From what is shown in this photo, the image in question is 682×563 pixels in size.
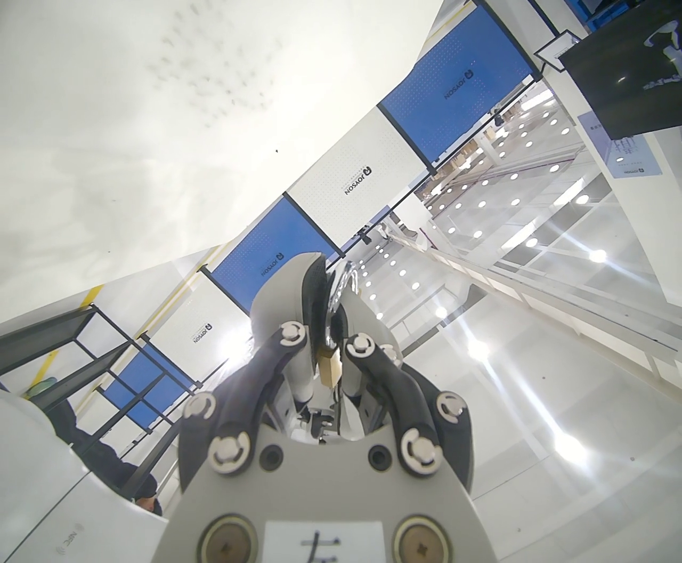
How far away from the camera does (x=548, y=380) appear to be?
21.103 ft

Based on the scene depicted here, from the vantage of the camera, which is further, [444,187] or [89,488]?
[444,187]

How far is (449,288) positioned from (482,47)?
24.485 feet

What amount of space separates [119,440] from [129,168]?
25.661 ft

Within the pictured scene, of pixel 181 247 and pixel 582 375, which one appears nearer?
pixel 181 247

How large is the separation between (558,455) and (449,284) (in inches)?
214.27

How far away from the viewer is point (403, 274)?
9.53 m

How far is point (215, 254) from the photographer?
11.901 ft

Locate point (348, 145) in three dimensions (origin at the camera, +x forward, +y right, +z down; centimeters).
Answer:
(301.5, 20.9, -162.9)

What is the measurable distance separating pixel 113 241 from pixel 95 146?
0.15 metres

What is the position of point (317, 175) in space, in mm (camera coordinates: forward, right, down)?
(3150, -165, -1323)

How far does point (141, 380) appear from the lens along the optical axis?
4.30m

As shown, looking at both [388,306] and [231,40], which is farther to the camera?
[388,306]

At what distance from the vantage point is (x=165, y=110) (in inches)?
6.60

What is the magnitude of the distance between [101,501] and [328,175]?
3.26 m

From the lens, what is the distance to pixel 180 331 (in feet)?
13.72

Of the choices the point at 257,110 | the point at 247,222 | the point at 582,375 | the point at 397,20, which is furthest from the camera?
the point at 582,375

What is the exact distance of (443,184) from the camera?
9.70 metres

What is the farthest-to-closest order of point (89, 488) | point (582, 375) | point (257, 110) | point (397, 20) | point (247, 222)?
point (582, 375)
point (247, 222)
point (89, 488)
point (397, 20)
point (257, 110)

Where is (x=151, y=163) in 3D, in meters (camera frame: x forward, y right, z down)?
(0.207, -0.151, -0.099)

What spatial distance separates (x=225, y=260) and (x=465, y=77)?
3696mm

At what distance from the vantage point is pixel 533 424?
248.07 inches

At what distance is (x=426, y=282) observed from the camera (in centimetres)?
925.9
